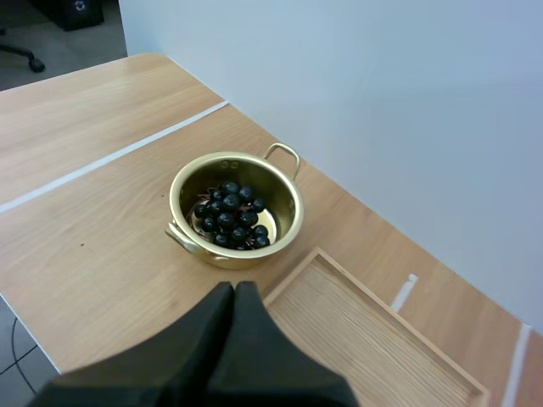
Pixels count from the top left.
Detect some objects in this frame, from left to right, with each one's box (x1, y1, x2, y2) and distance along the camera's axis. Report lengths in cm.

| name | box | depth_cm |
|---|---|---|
| black office chair | [0, 26, 45, 73] | 153.0 |
| gold metal pot | [165, 143, 304, 269] | 44.7 |
| wooden tray | [264, 248, 489, 407] | 40.7 |

